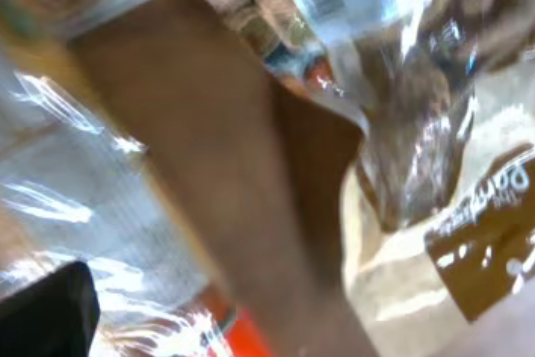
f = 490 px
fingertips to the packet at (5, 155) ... 13.3cm
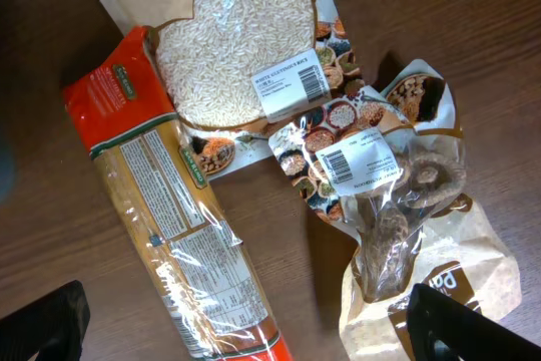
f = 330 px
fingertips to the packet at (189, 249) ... 14.8cm
